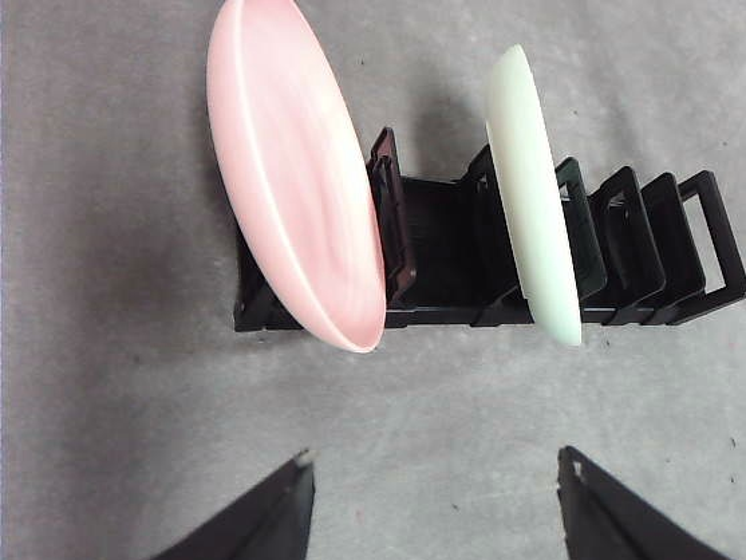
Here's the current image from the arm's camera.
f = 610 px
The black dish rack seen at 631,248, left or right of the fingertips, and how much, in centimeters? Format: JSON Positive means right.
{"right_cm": 16.2}
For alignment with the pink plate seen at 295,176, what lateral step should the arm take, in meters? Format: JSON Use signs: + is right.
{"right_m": -0.083}
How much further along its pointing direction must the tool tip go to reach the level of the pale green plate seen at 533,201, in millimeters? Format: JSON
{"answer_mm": 230}
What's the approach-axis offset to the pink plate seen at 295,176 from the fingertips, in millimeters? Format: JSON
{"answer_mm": 252}
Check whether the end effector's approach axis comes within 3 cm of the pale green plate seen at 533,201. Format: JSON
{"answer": false}
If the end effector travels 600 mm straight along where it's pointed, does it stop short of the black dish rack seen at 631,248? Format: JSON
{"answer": false}
